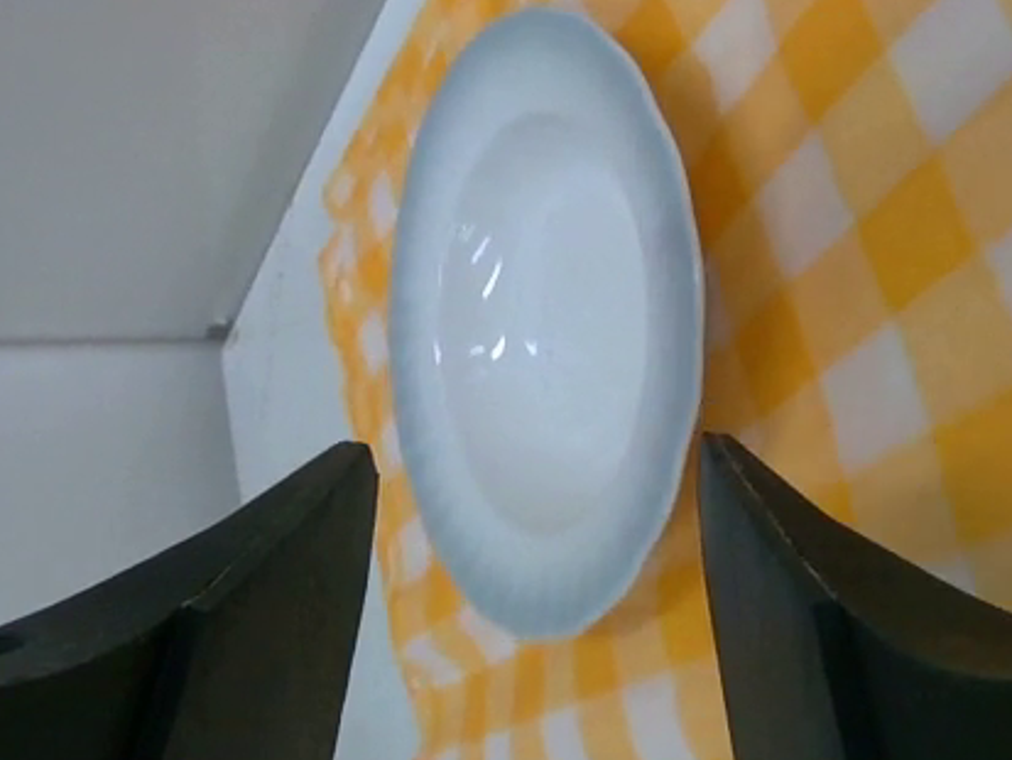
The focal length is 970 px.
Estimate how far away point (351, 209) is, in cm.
47.4
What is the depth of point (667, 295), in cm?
23.1
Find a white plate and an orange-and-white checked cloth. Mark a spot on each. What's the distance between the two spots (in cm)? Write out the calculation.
White plate: at (550, 283), depth ≈ 30.7 cm
Orange-and-white checked cloth: at (981, 13), depth ≈ 17.9 cm
Difference in the image plane ≈ 9.4 cm
Depth difference = 30.7 - 17.9 = 12.8 cm
Distance = √(difference in the image plane² + depth difference²) = √(9.4² + 12.8²) = 15.9 cm
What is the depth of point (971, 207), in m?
0.18
